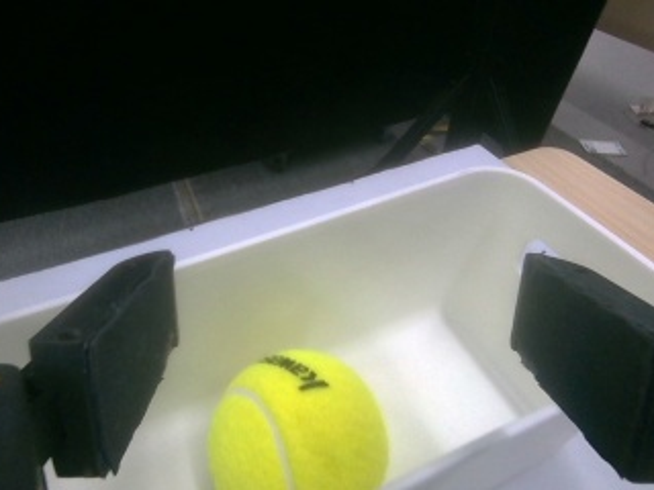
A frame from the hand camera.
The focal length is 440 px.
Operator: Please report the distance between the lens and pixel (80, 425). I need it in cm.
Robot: Close to 5.4 cm.
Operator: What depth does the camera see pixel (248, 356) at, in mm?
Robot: Roughly 201 mm.
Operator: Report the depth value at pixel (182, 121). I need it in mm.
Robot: 1045 mm from the camera.
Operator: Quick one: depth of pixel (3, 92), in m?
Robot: About 0.846 m.
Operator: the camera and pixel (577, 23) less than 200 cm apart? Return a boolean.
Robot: True
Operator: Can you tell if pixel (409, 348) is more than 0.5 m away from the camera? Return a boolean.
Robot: False
